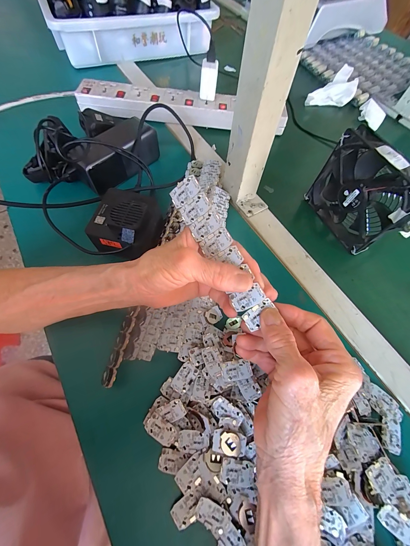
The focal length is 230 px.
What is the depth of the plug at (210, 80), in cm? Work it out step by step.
Edges: (210, 62), (207, 102)
True size ≈ 7.1 cm
Size in the image = √((210 − 207)² + (102 − 62)²) = 40 px
Distance from the camera = focal length × true size / size in the image = 230 × 7.1 / 40 = 40.8 cm
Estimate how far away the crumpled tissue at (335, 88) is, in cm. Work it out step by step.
Edges: (305, 106), (352, 67)
True size ≈ 13.0 cm
Size in the image = √((352 − 305)² + (106 − 67)²) = 61 px
Distance from the camera = focal length × true size / size in the image = 230 × 13.0 / 61 = 49.0 cm
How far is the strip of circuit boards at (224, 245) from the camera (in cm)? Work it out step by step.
Edges: (176, 186), (260, 327)
True size ≈ 14.3 cm
Size in the image = √((260 − 176)² + (327 − 186)²) = 164 px
Distance from the camera = focal length × true size / size in the image = 230 × 14.3 / 164 = 20.1 cm
